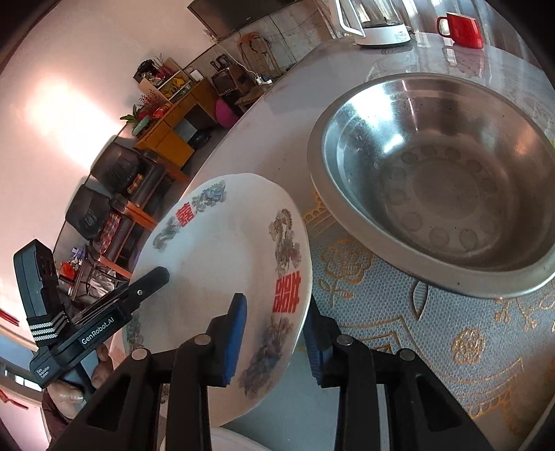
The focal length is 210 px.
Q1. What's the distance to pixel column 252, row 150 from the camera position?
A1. 25.2 cm

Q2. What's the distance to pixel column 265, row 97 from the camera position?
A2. 33.5 cm

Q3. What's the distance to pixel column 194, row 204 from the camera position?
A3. 19.8 cm

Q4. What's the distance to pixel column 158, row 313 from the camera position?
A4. 16.4 cm

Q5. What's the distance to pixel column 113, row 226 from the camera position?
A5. 181.8 cm

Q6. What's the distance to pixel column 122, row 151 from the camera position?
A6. 191.4 cm

